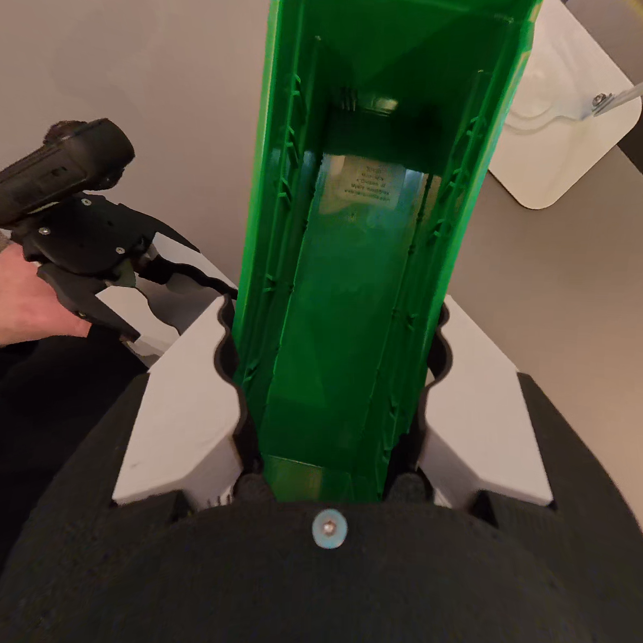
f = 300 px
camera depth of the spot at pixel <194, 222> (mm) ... 363
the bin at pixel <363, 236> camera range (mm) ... 208
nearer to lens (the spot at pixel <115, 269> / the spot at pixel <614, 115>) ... spot at pixel <115, 269>
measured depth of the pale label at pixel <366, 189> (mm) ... 206
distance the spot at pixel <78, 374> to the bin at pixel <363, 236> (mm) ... 405
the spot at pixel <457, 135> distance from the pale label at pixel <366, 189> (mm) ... 62
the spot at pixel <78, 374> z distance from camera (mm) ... 393
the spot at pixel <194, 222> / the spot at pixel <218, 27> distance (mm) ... 215
